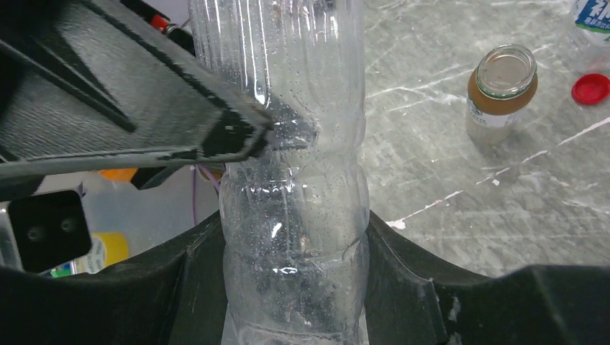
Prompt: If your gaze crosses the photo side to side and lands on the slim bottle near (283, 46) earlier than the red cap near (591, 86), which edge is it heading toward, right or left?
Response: right

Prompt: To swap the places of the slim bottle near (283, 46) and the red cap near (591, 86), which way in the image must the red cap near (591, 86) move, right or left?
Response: left

